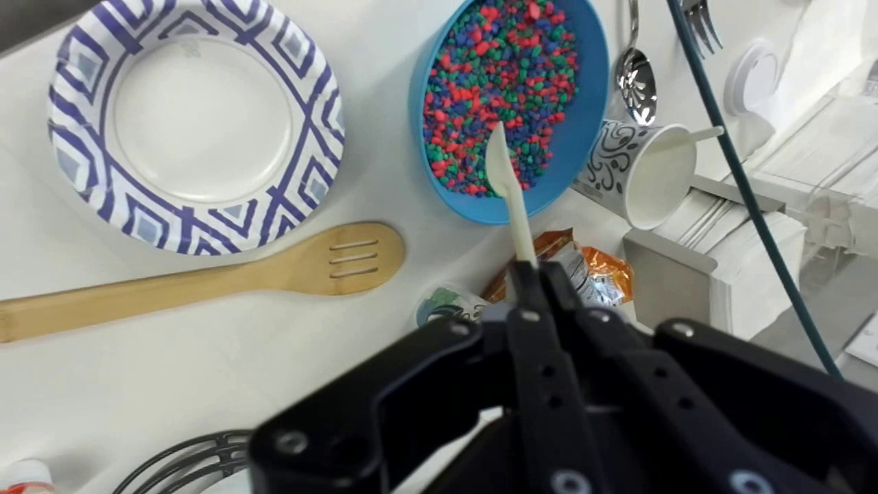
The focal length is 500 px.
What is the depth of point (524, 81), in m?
0.38
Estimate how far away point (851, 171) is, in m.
0.65
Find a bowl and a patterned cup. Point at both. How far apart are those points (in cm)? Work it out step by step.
Bowl: at (574, 136), depth ≈ 41.7 cm
Patterned cup: at (620, 186), depth ≈ 38.9 cm
Difference in the image plane ≈ 5.3 cm
Depth difference = 41.7 - 38.9 = 2.8 cm
Total distance = √(difference in the image plane² + depth difference²) = √(5.3² + 2.8²) = 6.0 cm
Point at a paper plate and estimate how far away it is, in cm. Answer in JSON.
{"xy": [196, 124], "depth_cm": 30.3}
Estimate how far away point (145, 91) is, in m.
0.28
